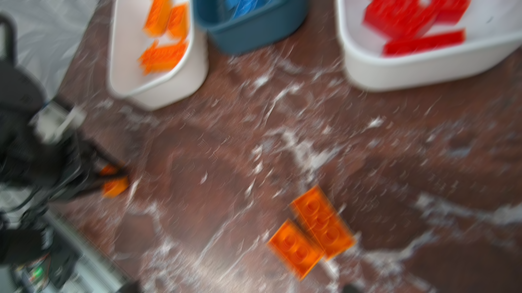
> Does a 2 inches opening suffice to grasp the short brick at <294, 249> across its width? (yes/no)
yes
